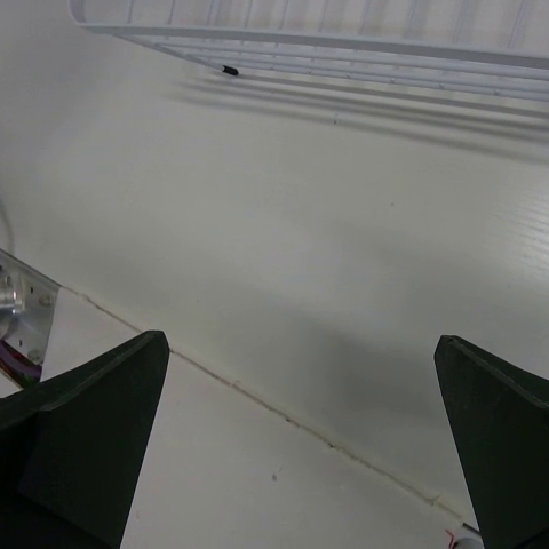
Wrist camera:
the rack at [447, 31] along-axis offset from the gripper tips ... 203 mm
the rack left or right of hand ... right
